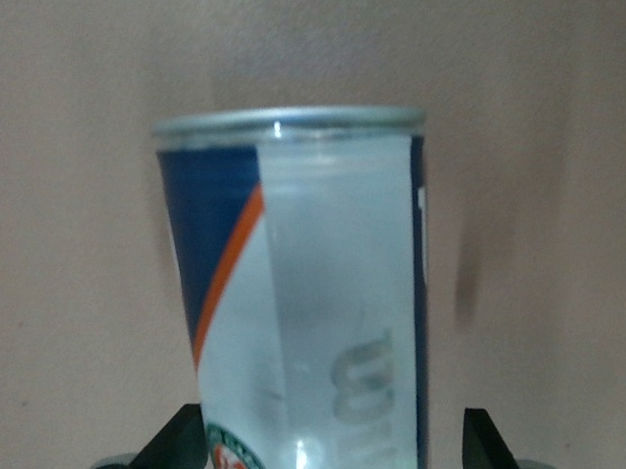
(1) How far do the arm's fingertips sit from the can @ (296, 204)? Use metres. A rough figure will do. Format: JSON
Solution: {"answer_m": 0.10}
